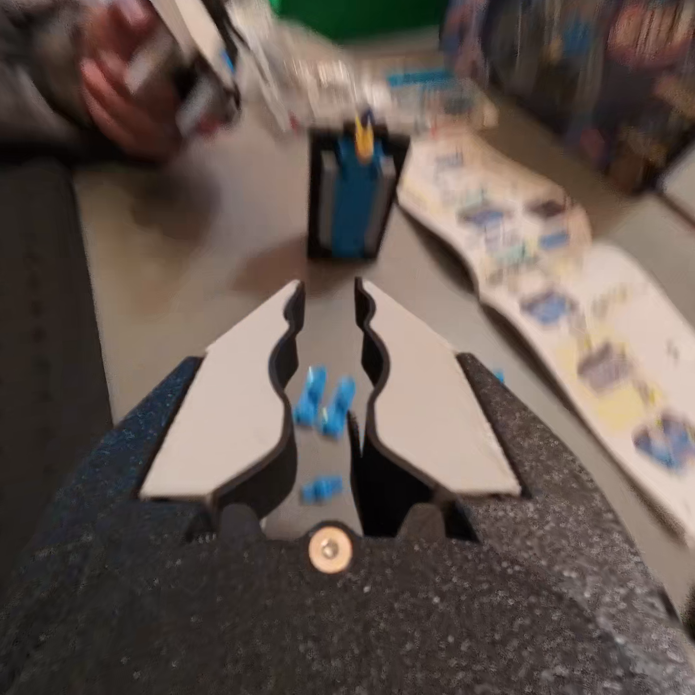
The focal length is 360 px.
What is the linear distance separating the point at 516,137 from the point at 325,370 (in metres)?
0.341

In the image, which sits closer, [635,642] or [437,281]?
[635,642]

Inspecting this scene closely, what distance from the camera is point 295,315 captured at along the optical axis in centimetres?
11.9

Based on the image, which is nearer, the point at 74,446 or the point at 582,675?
the point at 582,675

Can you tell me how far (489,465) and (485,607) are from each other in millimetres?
25

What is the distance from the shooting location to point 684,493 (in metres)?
0.227

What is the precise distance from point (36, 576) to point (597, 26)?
47.7 cm

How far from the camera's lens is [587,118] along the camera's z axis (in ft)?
1.130

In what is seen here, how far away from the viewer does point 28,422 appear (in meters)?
0.188

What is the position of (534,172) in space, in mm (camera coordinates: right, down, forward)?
(186, -178, 354)

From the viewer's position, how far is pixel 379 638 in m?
0.047

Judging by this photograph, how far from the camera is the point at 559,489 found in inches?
2.64

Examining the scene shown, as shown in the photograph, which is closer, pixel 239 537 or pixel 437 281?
pixel 239 537

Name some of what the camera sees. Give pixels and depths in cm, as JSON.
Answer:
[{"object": "kit box", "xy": [602, 6], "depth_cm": 28.9}, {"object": "open instruction booklet", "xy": [556, 332], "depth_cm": 25.7}]

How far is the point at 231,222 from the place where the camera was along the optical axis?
0.286 meters

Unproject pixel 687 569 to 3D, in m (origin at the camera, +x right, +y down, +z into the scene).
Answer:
(0.186, 0.119, 0.217)

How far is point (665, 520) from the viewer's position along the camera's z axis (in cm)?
22.6

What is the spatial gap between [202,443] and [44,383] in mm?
189
